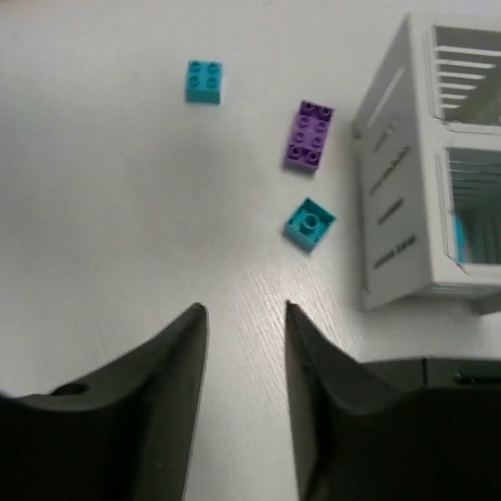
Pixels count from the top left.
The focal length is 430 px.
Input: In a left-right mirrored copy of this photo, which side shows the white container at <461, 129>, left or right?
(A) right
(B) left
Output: B
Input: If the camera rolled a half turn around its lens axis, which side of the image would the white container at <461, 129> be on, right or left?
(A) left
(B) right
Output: A
